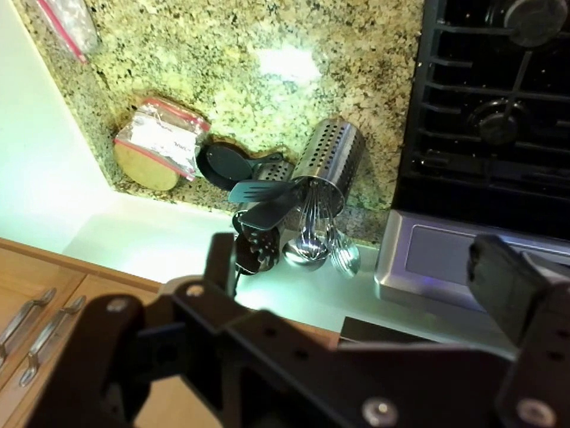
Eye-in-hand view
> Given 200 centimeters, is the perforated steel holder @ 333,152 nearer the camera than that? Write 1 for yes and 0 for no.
1
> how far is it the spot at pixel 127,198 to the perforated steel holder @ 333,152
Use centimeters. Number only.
67.1
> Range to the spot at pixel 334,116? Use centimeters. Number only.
92.3
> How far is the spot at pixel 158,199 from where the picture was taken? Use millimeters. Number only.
1216
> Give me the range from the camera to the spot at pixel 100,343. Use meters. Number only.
0.093
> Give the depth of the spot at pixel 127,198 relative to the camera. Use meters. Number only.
1.240
